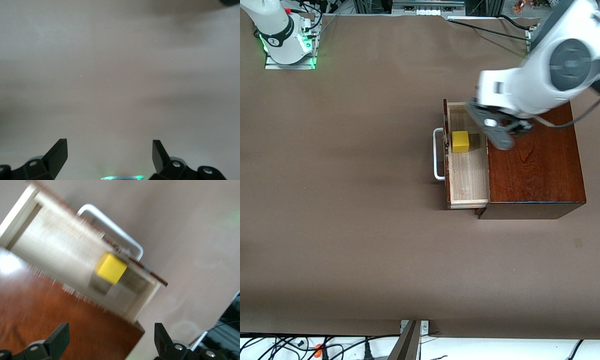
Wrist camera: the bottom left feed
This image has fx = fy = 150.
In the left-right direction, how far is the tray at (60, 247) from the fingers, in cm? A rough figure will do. left by 12
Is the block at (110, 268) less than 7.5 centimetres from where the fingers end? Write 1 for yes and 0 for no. 0
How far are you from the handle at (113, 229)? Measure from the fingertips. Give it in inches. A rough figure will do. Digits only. 10
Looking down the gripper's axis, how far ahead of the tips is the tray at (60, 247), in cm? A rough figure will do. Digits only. 16
